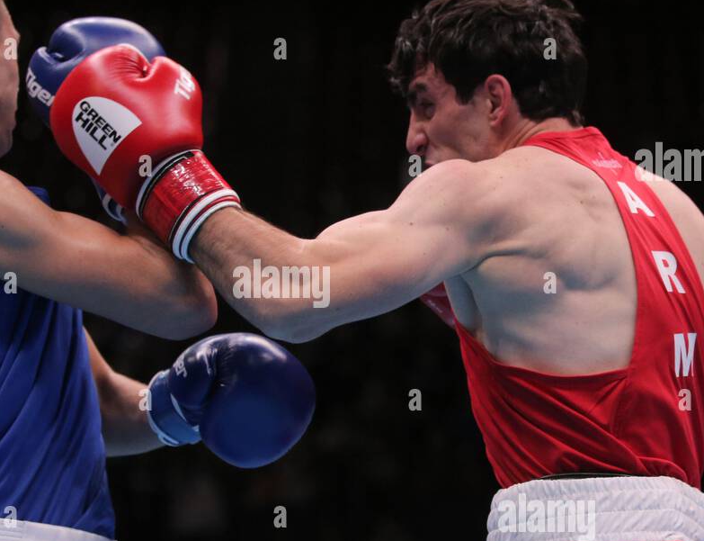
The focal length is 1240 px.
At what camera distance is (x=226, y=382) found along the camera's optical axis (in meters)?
2.41

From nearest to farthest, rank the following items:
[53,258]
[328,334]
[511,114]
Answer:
[53,258], [511,114], [328,334]

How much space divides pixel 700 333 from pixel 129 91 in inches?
45.2

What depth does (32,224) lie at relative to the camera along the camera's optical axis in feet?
6.95

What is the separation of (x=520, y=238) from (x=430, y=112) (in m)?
0.46

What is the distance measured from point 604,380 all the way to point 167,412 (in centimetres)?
89

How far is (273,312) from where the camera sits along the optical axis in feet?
7.31

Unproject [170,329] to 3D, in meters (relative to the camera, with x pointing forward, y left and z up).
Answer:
(2.24, 0.33, -0.11)

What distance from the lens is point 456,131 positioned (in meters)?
2.56

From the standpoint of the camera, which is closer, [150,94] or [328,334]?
[150,94]

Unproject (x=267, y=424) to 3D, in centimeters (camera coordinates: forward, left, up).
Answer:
(236, 16, -29)

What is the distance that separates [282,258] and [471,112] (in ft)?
1.91

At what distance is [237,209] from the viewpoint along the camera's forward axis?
229cm

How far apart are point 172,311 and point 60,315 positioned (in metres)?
0.23

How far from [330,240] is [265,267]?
0.14 m

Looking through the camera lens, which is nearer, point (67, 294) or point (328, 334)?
point (67, 294)

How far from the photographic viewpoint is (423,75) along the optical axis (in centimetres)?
261

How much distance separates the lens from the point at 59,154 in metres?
8.56

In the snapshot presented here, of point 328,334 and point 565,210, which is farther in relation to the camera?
point 328,334

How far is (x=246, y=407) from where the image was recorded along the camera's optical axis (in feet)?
7.74

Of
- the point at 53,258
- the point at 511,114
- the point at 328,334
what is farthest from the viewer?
the point at 328,334

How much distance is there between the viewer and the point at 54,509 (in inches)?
82.6

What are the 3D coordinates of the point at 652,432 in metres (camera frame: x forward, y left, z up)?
(2.22, -0.53, -0.29)
